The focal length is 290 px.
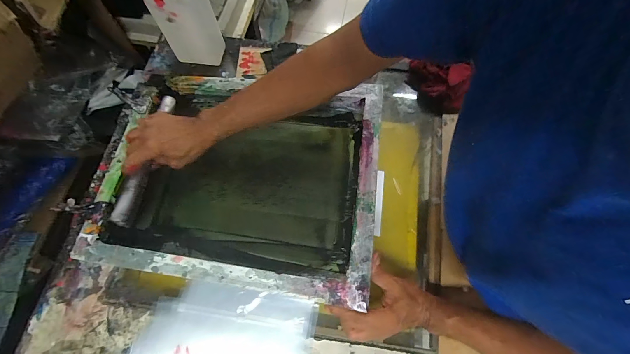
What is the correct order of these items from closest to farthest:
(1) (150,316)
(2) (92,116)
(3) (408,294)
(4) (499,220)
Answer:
(4) (499,220) < (3) (408,294) < (1) (150,316) < (2) (92,116)

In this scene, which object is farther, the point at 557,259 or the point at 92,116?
the point at 92,116

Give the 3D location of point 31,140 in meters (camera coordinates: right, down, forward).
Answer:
(-0.615, -0.078, 0.624)

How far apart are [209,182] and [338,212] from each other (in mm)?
233

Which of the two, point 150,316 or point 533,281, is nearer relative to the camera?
point 533,281

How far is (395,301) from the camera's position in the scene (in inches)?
15.69

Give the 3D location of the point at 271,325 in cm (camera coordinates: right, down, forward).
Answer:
(-6.7, 23.0, 44.6)

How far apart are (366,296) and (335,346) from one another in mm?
129

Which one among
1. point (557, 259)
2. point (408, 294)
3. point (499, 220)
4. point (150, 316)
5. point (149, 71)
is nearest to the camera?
point (557, 259)

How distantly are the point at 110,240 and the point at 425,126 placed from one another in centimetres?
60.4

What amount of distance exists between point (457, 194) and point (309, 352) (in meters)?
0.317

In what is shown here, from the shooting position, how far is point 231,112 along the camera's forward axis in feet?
1.419

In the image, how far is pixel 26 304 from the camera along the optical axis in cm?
62.0

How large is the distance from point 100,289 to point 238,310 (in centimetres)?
22.7

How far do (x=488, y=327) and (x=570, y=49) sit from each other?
13.11 inches

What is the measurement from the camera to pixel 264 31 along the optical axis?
1421 millimetres

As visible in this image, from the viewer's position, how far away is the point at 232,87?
1.742 ft

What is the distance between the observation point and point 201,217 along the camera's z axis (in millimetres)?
481

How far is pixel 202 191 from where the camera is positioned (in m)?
0.500

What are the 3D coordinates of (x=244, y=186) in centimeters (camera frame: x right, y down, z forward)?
(-12.1, 1.7, 49.4)

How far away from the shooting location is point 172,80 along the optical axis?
54.9cm

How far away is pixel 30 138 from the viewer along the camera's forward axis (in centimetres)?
62.1

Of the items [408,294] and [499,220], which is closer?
[499,220]
